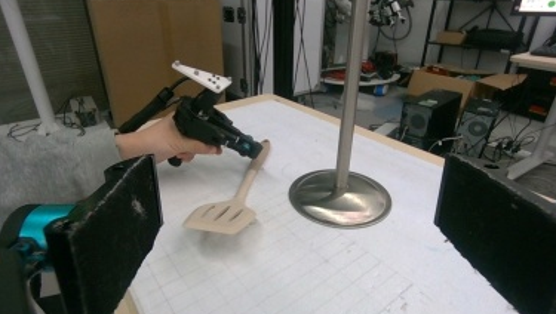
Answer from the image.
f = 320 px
What depth would a depth sensor at the camera report for the spatula at [227, 209]?
(A) 0.633 m
(B) 0.399 m
(C) 1.004 m
B

What depth would a depth sensor at the camera report for the surface at [267, 182]?
(A) 0.301 m
(B) 0.176 m
(C) 0.103 m
(D) 0.514 m
D

What depth would a depth sensor at the camera report for the surface at [199, 165]?
(A) 0.568 m
(B) 0.291 m
(C) 0.149 m
(D) 0.077 m
A

What depth would a depth sensor at the camera report for the surface at [550, 171]?
(A) 1.802 m
(B) 3.428 m
A

What depth would a depth sensor at the camera report for the surface at [237, 268]?
(A) 0.355 m
(B) 0.224 m
A

What depth would a depth sensor at the camera report for the surface at [504, 98]?
(A) 2.729 m
(B) 1.752 m
(C) 6.624 m
(D) 4.252 m
A

